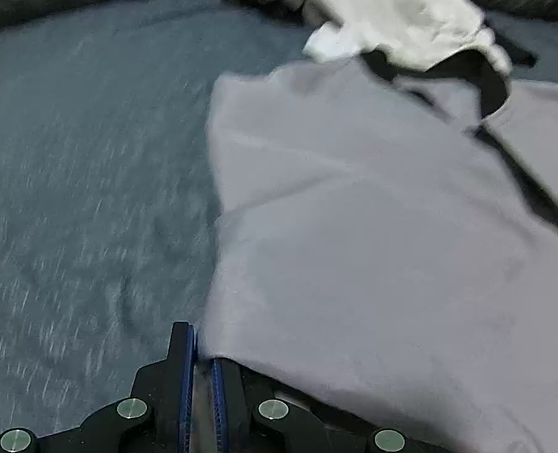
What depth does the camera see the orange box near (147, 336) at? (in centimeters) This photo doesn't show any orange box.
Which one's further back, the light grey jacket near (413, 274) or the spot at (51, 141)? The spot at (51, 141).
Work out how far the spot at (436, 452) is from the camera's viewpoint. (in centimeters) 12.1 centimeters.
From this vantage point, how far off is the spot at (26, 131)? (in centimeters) 29.2 centimeters.
